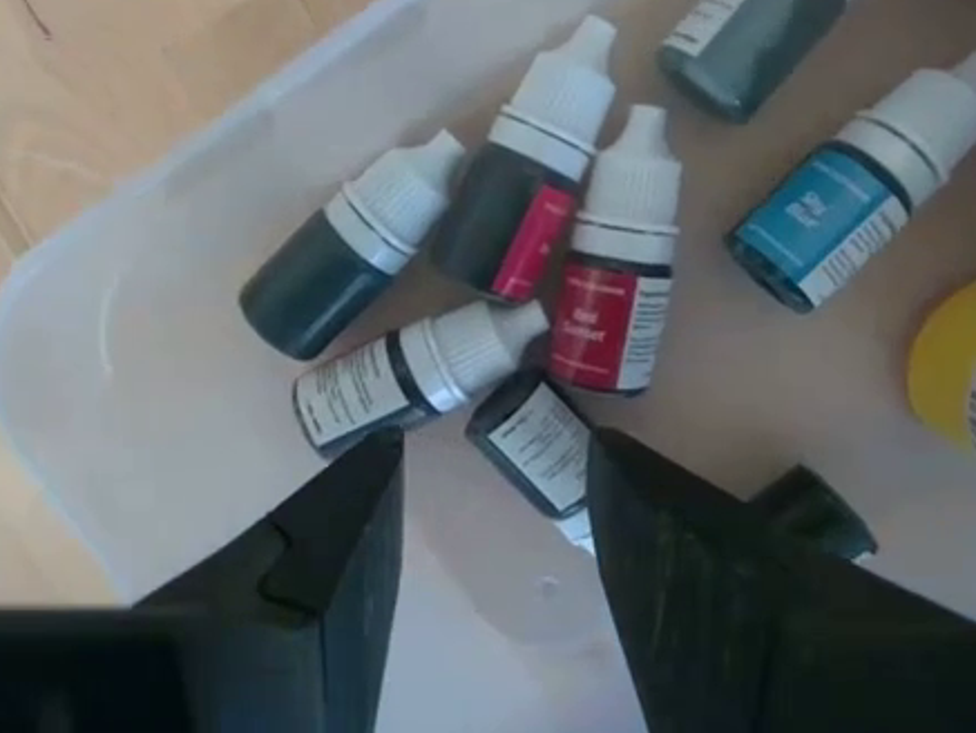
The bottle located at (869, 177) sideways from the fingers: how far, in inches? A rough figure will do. Right 2 inches.
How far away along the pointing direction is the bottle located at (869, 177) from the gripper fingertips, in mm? 17 millimetres.
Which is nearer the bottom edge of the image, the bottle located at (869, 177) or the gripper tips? The gripper tips.
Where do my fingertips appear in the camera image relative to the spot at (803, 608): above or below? Above.
